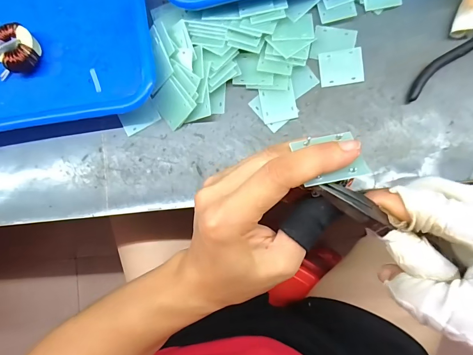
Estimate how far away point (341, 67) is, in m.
0.270
